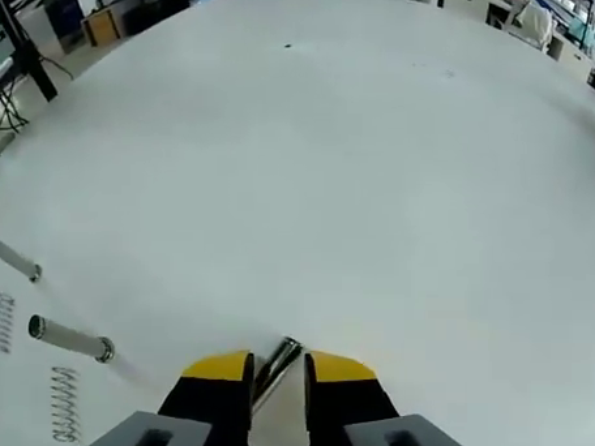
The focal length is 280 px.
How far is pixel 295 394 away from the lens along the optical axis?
0.115 metres

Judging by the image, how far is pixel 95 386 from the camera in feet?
0.361

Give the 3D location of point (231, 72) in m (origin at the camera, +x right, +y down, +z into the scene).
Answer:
(-0.075, -0.183, 0.292)

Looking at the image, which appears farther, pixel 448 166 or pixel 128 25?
pixel 128 25

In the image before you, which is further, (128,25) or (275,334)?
(128,25)

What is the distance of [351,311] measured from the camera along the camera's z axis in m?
0.137

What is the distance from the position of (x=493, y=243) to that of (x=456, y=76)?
255 mm

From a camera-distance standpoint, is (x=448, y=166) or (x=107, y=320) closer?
(x=107, y=320)

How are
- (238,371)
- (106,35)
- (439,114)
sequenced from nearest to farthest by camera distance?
(238,371), (439,114), (106,35)

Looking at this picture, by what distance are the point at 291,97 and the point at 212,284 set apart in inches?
7.52

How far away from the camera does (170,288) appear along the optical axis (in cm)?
14.7

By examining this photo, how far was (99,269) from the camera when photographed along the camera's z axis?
155 millimetres

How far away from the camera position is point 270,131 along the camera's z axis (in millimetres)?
220

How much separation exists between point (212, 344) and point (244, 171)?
12.1cm

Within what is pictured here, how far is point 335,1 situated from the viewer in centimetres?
52.4

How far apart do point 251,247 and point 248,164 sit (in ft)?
0.226

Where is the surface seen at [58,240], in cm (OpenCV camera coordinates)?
(-20.3, 1.3, 17.0)

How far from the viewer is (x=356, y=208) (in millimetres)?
173

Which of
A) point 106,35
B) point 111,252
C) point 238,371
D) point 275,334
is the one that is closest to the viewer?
point 238,371

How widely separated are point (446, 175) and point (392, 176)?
47 mm

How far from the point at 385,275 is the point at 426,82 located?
0.248m

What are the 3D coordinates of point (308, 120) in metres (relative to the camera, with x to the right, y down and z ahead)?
(0.011, -0.087, 0.225)

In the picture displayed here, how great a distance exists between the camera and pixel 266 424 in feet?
0.348
